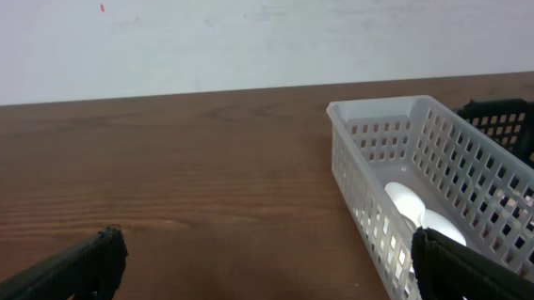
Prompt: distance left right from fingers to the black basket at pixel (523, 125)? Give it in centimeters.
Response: right by 29.9

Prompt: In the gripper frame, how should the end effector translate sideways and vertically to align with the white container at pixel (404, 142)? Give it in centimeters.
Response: right by 17.4, then down by 10.2

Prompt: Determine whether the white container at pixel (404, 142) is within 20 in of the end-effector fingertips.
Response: Yes.

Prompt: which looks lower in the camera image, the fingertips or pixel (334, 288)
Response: Pixel (334, 288).

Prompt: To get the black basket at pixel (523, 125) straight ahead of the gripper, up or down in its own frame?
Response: down

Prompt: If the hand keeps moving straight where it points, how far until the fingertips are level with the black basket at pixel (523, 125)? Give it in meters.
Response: 0.251

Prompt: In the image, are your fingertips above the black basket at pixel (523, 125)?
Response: No.

